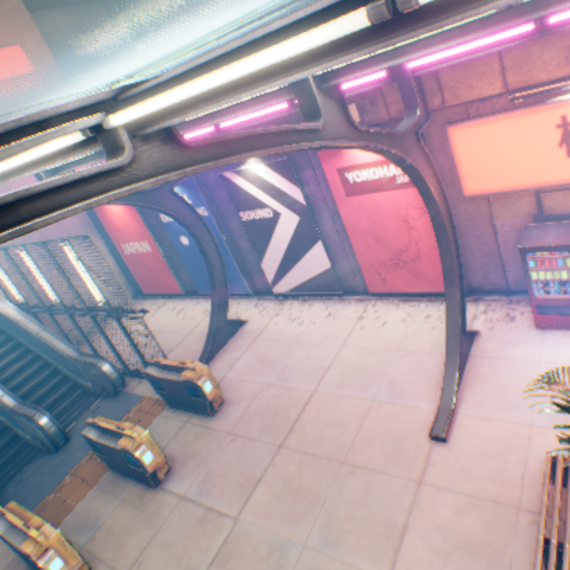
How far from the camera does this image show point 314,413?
9.99 m

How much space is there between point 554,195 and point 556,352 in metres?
3.10

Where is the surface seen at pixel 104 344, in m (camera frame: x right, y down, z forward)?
(-6.60, 2.06, 17.27)

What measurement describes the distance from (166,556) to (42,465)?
5.58m

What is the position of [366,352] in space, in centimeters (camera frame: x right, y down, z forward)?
(199, 157, 1095)

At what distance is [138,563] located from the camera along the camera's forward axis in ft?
28.9

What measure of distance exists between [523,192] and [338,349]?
567cm

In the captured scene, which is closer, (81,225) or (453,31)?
(453,31)

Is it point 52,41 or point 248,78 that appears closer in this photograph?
point 248,78

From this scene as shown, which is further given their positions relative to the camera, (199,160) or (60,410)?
(60,410)

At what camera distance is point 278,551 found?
7.84 m

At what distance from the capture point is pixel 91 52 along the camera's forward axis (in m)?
21.1

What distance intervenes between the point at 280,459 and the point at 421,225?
5946 mm

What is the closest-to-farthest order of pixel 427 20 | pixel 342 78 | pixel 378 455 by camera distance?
pixel 427 20, pixel 342 78, pixel 378 455

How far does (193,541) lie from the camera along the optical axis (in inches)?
342

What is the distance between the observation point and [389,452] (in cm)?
843

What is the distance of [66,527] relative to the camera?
33.7 ft

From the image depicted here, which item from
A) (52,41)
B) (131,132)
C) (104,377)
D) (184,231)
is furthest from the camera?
(52,41)

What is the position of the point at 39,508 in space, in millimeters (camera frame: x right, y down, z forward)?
(-5489, 4927, 11111)

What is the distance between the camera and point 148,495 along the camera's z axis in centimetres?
1006

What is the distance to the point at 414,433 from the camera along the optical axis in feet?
28.0

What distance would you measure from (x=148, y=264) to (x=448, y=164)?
12533mm

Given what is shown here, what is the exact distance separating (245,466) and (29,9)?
2034 cm
